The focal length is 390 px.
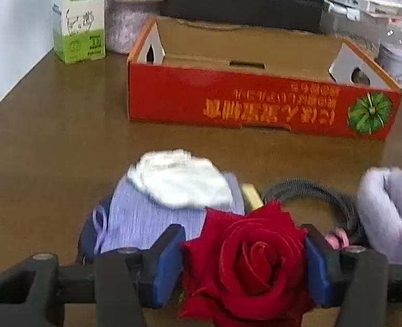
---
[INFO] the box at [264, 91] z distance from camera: 419 millimeters
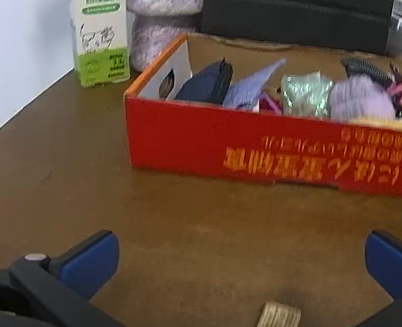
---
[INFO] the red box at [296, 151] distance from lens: 313 millimeters
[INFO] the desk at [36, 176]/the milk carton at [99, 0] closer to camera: the desk
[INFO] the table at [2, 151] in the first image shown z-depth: 374 millimeters
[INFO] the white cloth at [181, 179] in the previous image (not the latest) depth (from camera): 296 millimeters
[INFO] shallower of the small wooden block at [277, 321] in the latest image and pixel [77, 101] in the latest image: the small wooden block at [277, 321] in the latest image
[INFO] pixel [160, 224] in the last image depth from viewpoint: 295 millimeters
